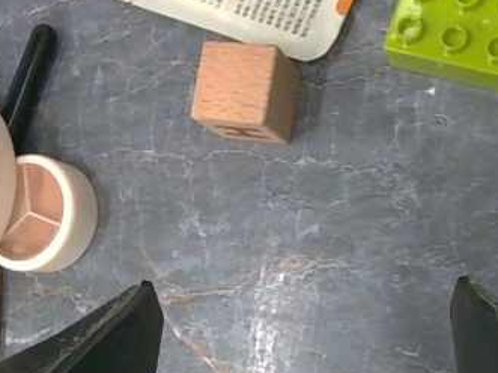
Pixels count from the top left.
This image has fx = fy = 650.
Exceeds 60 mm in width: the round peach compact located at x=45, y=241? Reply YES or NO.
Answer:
NO.
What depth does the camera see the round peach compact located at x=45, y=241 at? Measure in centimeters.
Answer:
Roughly 26.6 cm.
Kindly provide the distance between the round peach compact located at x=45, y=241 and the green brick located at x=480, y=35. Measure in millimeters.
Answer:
Roughly 187 mm.
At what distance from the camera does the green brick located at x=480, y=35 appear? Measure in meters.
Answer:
Roughly 0.222 m.
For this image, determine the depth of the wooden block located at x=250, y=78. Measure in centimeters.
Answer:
Roughly 23.3 cm.
